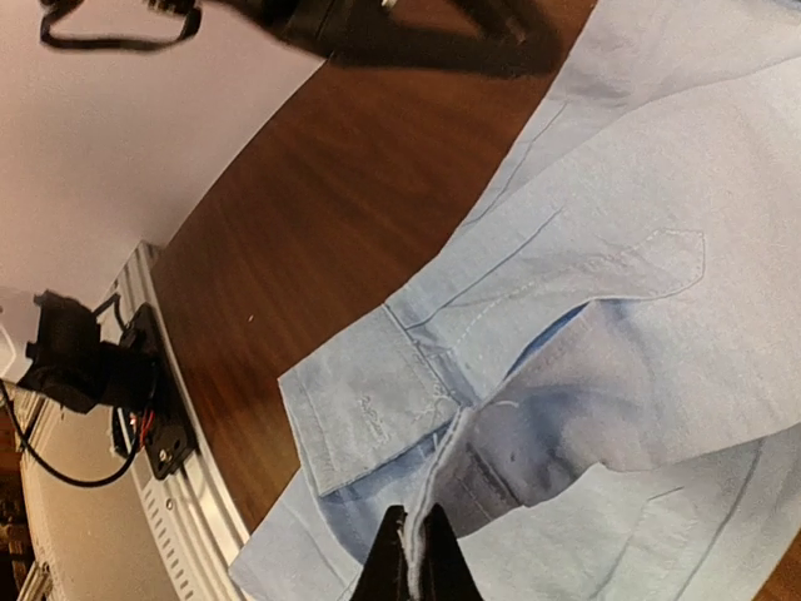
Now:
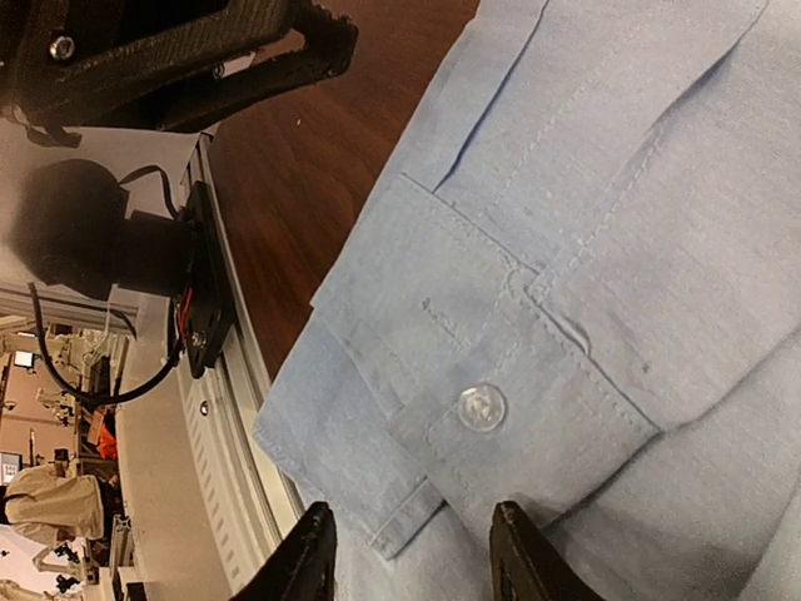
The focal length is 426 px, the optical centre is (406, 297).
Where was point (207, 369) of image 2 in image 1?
[169, 475]
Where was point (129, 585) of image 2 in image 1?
out of view
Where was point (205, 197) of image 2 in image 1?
[153, 320]
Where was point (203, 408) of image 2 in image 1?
[168, 504]
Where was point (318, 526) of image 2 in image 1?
on the gripper
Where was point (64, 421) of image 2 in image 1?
out of view
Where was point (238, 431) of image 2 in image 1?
[202, 524]
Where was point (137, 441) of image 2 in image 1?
[62, 499]
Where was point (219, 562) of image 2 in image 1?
out of view
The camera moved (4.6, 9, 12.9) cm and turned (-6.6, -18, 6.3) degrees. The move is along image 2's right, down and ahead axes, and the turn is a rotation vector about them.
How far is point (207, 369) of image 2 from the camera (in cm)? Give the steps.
In image 1: (169, 475)
Lens distortion: too large to triangulate
Depth by eye ≈ 26.9 cm
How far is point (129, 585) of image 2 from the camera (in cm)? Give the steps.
In image 1: out of view, so can't triangulate
Depth by eye ≈ 40.4 cm
